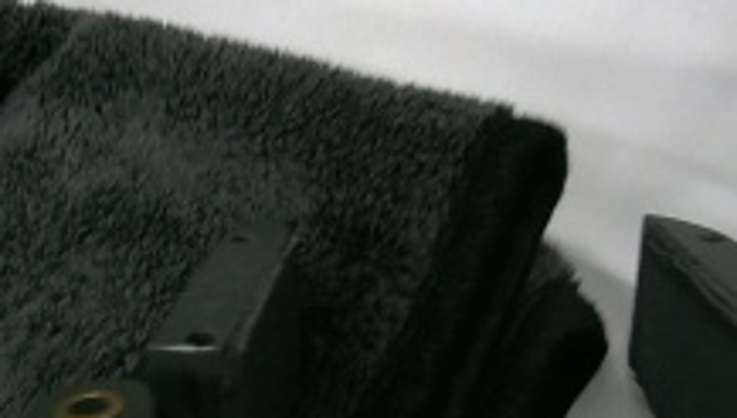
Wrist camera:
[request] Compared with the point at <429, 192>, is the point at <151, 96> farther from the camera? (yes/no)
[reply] Yes
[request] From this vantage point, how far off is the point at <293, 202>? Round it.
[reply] Roughly 4 in
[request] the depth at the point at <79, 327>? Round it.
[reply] Roughly 4 in
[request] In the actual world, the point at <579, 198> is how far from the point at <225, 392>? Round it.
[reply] Roughly 3 in
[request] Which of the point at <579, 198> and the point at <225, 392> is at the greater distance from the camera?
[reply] The point at <579, 198>
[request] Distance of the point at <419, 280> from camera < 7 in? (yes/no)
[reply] Yes
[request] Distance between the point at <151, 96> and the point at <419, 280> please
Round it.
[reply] Roughly 2 in
